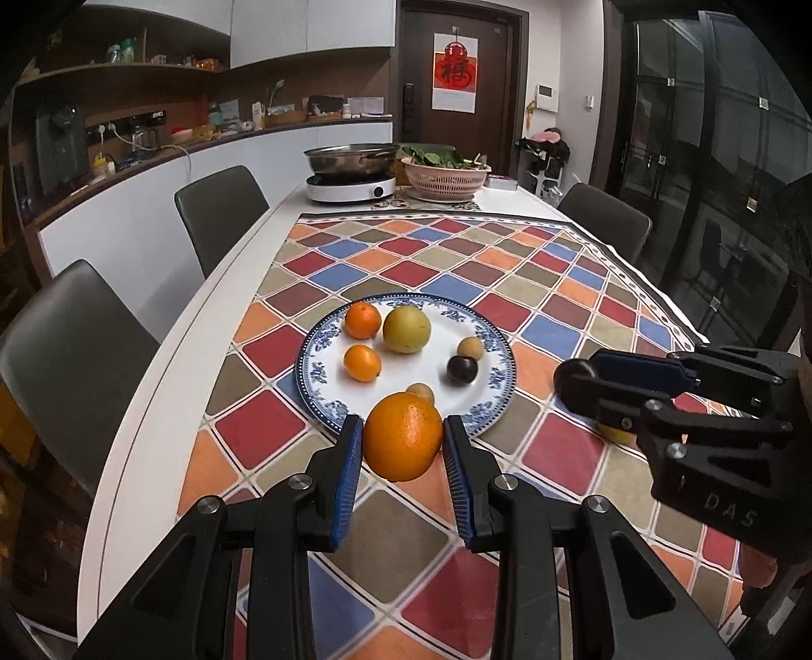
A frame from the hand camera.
The side of the image the blue-patterned plate at 330,366 must move toward to reach the dark plum at 462,369 is the right.
toward the steel pot at 350,173, the camera-relative depth direction for the yellow-green pear at 407,329: farther
toward the steel pot at 350,173, the camera-relative depth direction for the dark plum at 462,369: farther
Pushing the steel pot at 350,173 to the blue-patterned plate at 330,366 moves it, in depth from the camera, closer
Considering only the image's vertical axis, the way the steel pot at 350,173 lies from the dark plum at 462,369 is up.
Sliding the blue-patterned plate at 330,366 over to the steel pot at 350,173 would move it in the image in this vertical direction: up.
Vertical direction of the yellow-green pear at 407,329 from the steel pot at 350,173 in the frame: down
